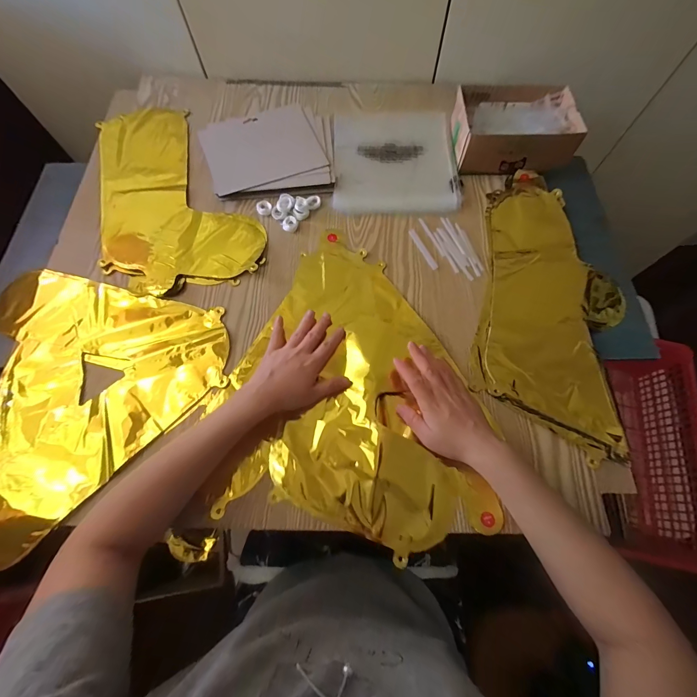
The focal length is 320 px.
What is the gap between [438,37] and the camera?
0.628 metres

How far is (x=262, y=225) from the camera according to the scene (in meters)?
0.524

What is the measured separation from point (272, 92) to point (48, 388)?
66.1 centimetres

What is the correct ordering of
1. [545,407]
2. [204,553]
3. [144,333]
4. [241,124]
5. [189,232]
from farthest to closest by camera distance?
[204,553] → [241,124] → [189,232] → [144,333] → [545,407]

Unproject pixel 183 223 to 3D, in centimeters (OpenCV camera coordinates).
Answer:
(-26.9, -20.3, 52.4)

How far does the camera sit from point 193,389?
42.3cm

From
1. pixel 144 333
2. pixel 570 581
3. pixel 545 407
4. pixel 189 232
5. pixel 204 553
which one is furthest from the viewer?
pixel 204 553

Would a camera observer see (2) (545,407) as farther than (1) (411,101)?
No

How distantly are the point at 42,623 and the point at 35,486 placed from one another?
23.7 centimetres

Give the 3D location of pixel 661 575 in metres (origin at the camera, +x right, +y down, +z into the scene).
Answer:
(0.636, 0.461, 0.655)

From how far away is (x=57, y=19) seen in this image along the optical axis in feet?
2.559

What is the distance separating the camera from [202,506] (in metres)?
0.368

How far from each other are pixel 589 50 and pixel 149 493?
87.7 centimetres

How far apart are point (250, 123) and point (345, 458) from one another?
609mm

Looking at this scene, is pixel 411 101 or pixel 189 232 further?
pixel 411 101

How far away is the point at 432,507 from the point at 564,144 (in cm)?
57.8

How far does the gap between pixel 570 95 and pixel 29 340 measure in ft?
3.045

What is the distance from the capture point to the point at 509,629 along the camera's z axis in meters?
0.617

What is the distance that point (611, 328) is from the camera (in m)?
0.480

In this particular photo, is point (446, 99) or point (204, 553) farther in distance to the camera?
point (204, 553)

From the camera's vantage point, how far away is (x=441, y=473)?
382mm

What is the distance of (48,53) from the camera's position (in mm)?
799

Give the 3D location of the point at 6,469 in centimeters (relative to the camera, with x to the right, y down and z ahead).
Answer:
(-41.4, 14.7, 39.1)
